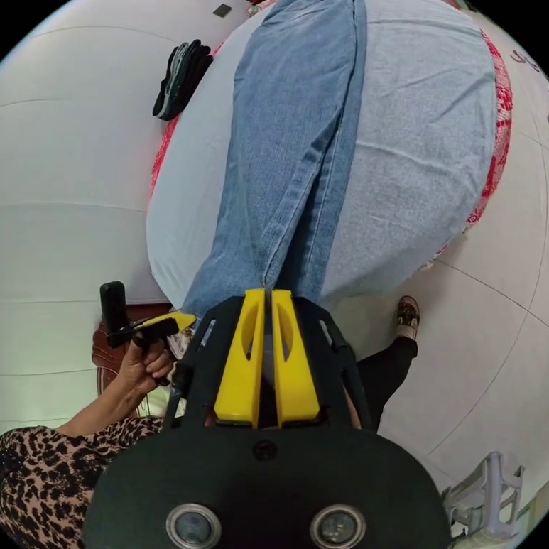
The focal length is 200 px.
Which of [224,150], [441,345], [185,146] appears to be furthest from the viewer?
[441,345]

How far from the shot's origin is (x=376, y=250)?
0.738 ft

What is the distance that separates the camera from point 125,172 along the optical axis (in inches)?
40.47

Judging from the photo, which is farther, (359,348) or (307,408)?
(359,348)

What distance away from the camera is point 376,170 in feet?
0.720

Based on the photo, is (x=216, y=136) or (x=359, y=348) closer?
(x=216, y=136)

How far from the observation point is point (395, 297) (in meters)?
1.040

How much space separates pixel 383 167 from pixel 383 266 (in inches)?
4.95

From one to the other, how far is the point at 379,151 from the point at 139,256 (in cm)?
164.4

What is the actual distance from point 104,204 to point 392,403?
229.2 centimetres

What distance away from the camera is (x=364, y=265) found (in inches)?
9.30

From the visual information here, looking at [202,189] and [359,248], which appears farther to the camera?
[202,189]

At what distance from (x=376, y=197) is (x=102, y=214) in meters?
1.539

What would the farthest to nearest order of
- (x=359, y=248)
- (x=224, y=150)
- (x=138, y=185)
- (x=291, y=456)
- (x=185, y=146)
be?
(x=138, y=185) > (x=185, y=146) > (x=224, y=150) > (x=359, y=248) > (x=291, y=456)

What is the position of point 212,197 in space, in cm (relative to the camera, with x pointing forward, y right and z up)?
(46.6, -15.1, 19.3)

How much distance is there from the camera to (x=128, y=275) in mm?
1332

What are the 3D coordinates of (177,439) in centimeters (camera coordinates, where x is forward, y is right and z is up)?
(4.0, -2.8, -4.6)

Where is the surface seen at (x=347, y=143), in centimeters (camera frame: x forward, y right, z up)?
(22.8, 9.8, 17.7)

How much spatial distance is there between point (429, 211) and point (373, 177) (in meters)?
0.081

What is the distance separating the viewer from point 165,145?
93.6 cm

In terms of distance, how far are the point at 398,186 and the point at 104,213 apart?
156.1 cm

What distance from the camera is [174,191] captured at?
65.6cm

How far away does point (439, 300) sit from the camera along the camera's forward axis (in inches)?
34.17
